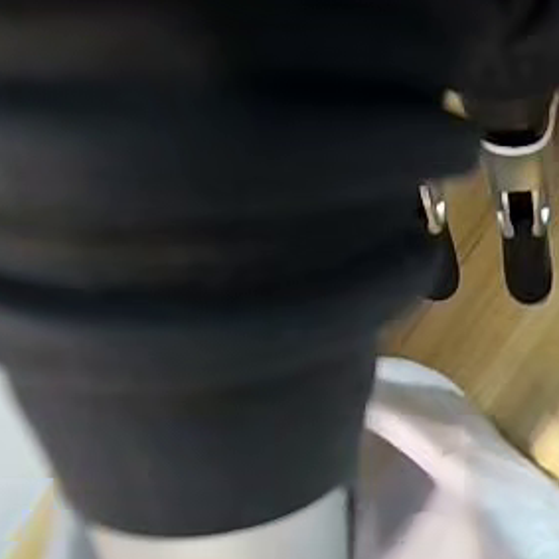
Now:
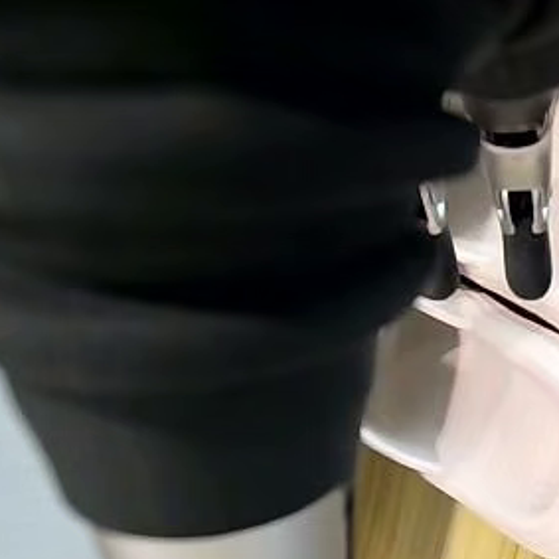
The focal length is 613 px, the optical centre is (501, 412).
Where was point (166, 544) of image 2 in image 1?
on the gripper
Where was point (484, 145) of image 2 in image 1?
on the gripper
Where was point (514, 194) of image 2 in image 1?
on the gripper
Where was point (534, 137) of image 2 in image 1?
on the gripper
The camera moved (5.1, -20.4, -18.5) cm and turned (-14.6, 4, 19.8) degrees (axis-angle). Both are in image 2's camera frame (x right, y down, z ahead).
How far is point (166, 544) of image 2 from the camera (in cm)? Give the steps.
Same point in image 1: it moves with the camera, so can't triangulate
Estimated depth ≈ 4.9 cm
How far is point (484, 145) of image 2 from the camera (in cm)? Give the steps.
Same point in image 1: it moves with the camera, so can't triangulate
Estimated depth ≈ 12.0 cm
